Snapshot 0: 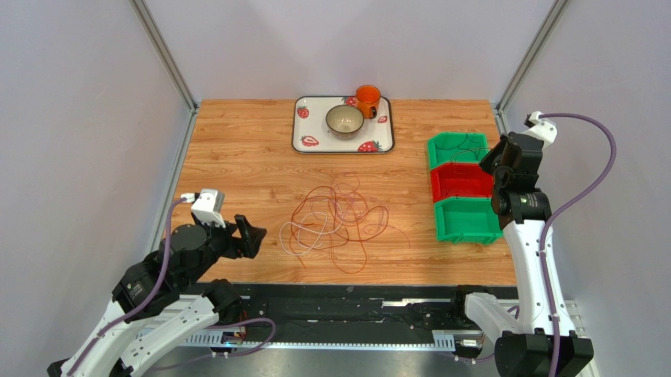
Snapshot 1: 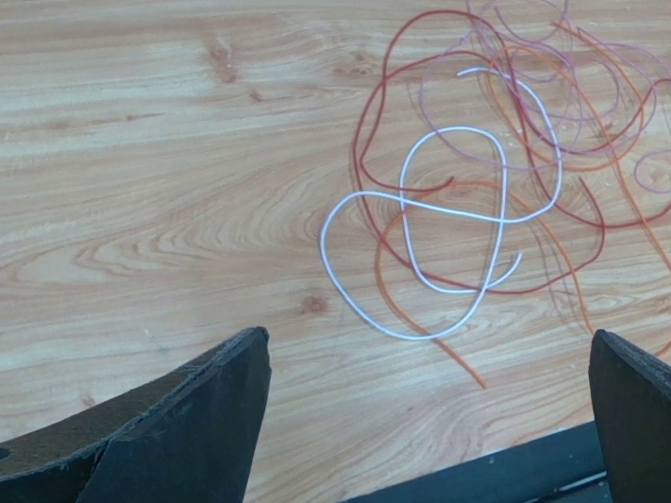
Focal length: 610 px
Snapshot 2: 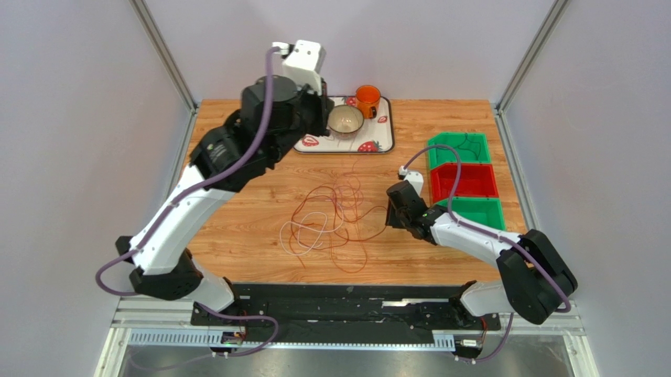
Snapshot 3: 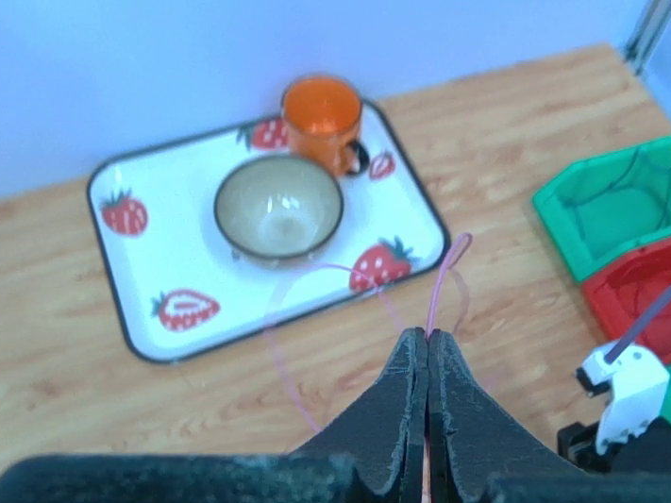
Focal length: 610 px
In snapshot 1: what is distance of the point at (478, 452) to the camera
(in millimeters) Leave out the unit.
371
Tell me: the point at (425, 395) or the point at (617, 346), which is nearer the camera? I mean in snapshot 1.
point at (617, 346)
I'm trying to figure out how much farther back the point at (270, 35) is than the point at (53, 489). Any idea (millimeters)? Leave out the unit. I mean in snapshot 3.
641
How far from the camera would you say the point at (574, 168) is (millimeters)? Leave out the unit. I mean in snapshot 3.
659
